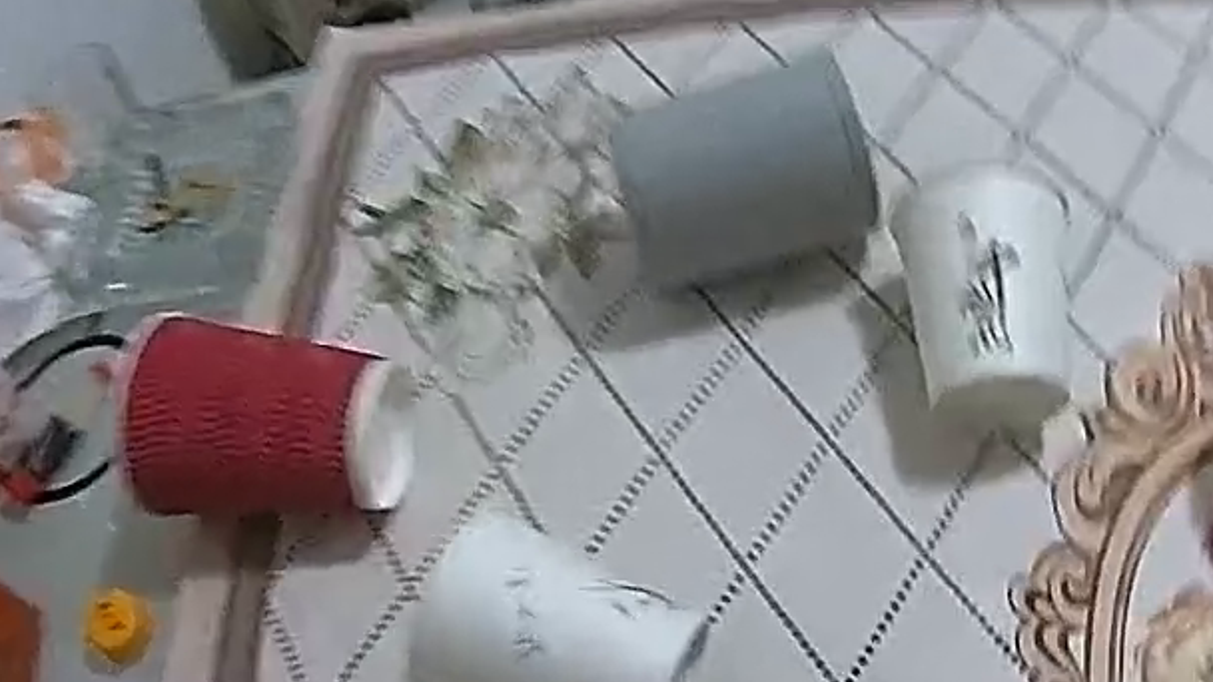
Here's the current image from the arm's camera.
Query: If the grey cup near (741, 174) were knocked directly away from the white paper cup near (519, 625), would it slide toward the right or left edge of the picture?
Result: right
Query: If you convert top-origin pixel y to y-up coordinates using y' = height - y, which has the smaller y', the white paper cup near (519, 625) or the grey cup near (741, 174)?
Result: the white paper cup
Query: Suppose the white paper cup near (519, 625) was accidentally set down in the grey cup near (741, 174)'s spot. To return it, should it go left or right in this view?
Result: left
